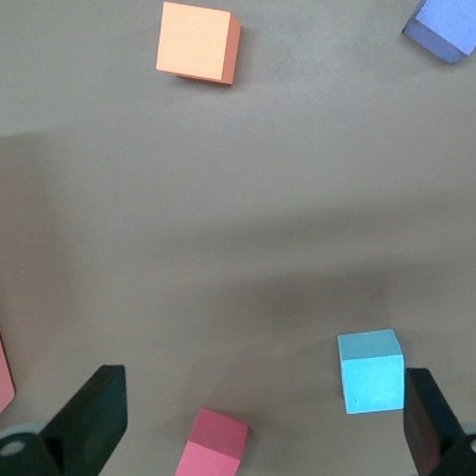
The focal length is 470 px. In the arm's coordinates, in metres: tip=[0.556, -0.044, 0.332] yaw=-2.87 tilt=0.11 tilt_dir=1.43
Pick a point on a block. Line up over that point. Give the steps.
Block: pixel (457, 11)
Spot straight below the gripper: (301, 199)
Gap right in the picture ~ 0.142 m
Gap up in the picture ~ 0.174 m
Picture right, in the arm's axes = (cos(yaw), sin(yaw)) = (cos(-2.87), sin(-2.87)) = (-0.963, -0.268)
Picture up, in the arm's axes = (-sin(yaw), cos(yaw)) = (0.268, -0.963)
Move = gap right * picture right + gap up * picture up = 0.142 * (-0.963, -0.268) + 0.174 * (0.268, -0.963) = (-0.090, -0.206) m
New position = tip + move = (0.556, -0.044) + (-0.090, -0.206) = (0.466, -0.250) m
Distance to move = sqrt((-0.090)**2 + (-0.206)**2) = 0.225 m
Lined up before the move (within 0.02 m)? 0.225 >= 0.02, so no
